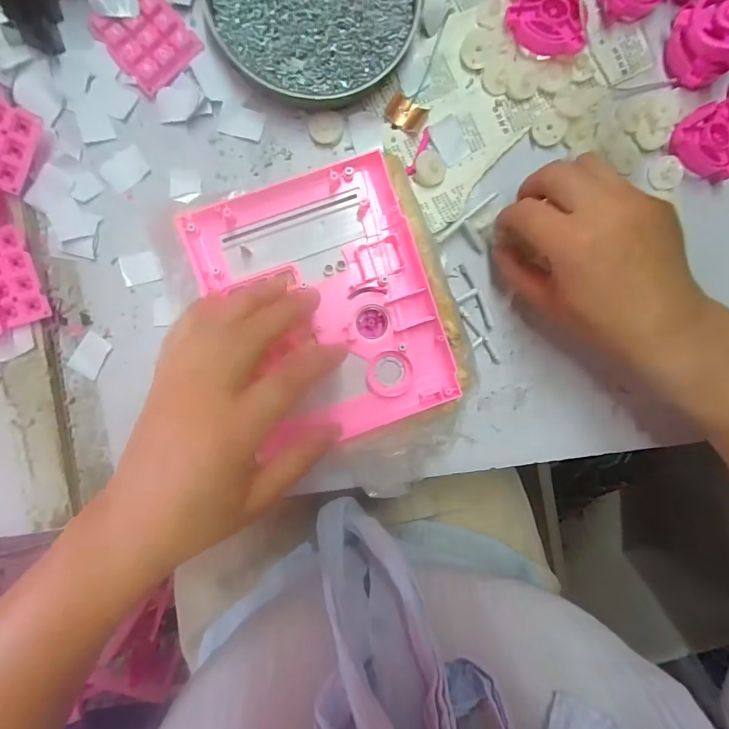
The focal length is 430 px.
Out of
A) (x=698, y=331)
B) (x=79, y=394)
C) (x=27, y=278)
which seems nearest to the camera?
(x=698, y=331)

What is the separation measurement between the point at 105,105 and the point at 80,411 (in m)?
0.208

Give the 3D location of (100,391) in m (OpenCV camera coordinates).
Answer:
(-0.185, 0.019, 0.302)

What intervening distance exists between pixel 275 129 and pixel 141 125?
3.53 inches

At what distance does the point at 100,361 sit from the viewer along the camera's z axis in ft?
0.990

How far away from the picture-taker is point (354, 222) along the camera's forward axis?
0.913 feet

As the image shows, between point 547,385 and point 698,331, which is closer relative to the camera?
point 698,331

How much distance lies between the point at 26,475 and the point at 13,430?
0.105 feet

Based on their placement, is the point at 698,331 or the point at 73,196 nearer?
the point at 698,331

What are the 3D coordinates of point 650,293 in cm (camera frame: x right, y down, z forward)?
(15.8, -3.9, 23.8)

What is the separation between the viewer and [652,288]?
0.238 metres

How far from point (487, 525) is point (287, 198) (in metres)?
0.325

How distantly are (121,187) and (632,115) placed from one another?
367 mm

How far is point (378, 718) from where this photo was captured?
6.89 inches

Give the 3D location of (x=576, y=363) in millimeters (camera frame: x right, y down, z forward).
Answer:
(159, -1, 324)

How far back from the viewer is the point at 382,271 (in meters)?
0.279

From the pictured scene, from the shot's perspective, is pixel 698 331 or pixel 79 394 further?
pixel 79 394

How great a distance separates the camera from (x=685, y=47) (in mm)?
301

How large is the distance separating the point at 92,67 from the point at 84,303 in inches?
6.12

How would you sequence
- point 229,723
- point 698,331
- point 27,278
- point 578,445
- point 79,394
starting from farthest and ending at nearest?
point 578,445 > point 79,394 > point 27,278 > point 698,331 > point 229,723

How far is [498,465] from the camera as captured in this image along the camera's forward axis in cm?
32.8

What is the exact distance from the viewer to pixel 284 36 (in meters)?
0.291

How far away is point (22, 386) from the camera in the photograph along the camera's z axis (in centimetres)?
29.0
